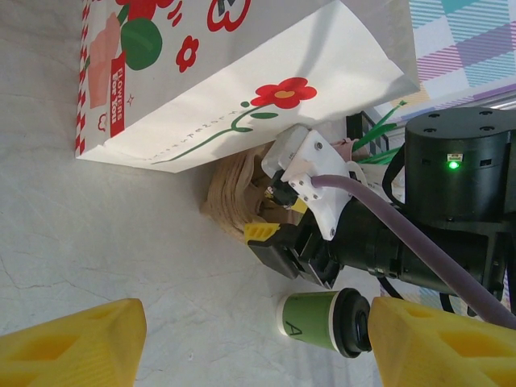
The takeout coffee right of hand?
Answer: yes
If the takeout coffee were slid to the white printed paper bag near [266, 89], which way would it move in the image, down or up?
Answer: up
is the white printed paper bag near [266, 89] closer to the camera than the takeout coffee or farther? one word please
Answer: closer
